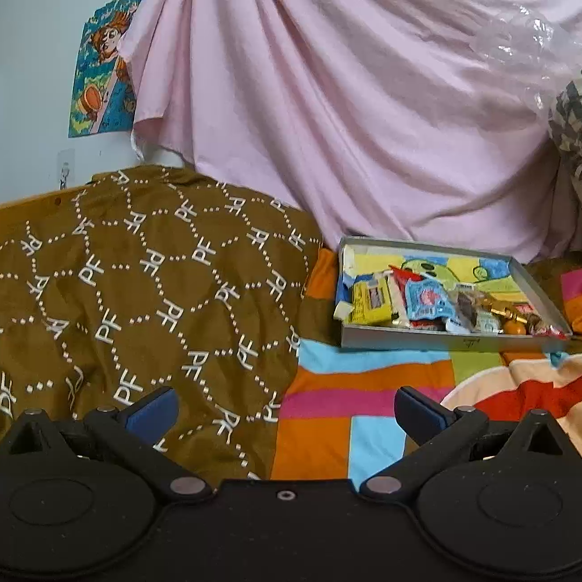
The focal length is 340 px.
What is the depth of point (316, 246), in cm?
51.2
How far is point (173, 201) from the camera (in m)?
0.424
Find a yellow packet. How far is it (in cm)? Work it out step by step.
Position in the image: (370, 296)
Edge pixels: (353, 300), (391, 300)
Size in pixels = 391 − 353 = 38 px
Physical size ≈ 4.9 cm
Depth = focal length × physical size ÷ size in pixels = 340 × 4.9 ÷ 38 = 43.8 cm
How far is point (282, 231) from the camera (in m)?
0.468
